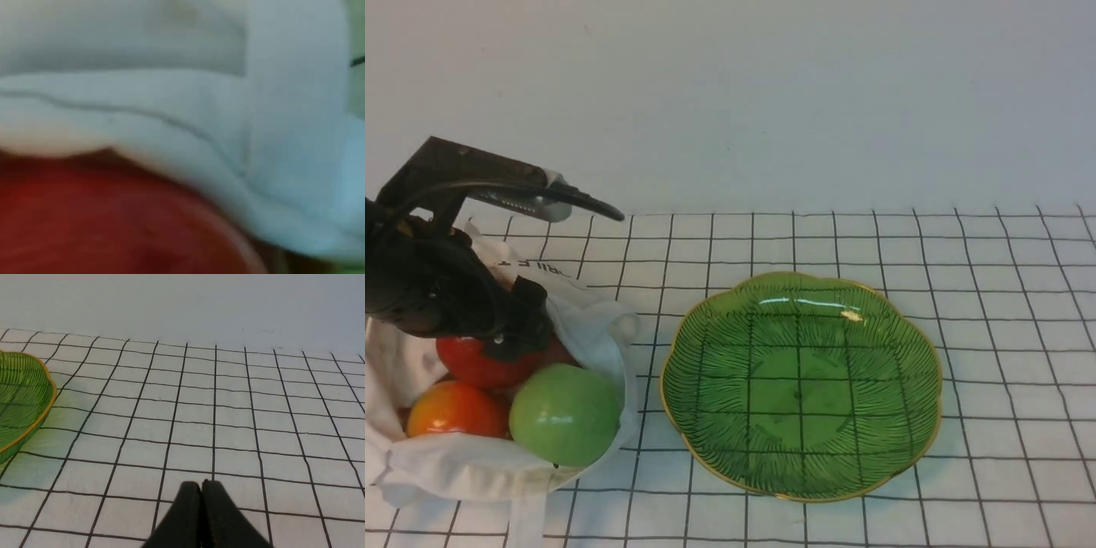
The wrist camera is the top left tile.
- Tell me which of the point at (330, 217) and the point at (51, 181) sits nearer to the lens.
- The point at (51, 181).
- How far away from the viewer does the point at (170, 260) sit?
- Approx. 11.7 cm.
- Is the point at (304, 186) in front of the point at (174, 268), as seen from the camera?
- No.
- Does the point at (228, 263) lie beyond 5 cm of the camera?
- Yes.
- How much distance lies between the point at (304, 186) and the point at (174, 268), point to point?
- Approx. 5.7 cm.
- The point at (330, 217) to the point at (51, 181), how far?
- Approx. 7.1 cm.
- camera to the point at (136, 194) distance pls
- Approx. 12.4 cm.
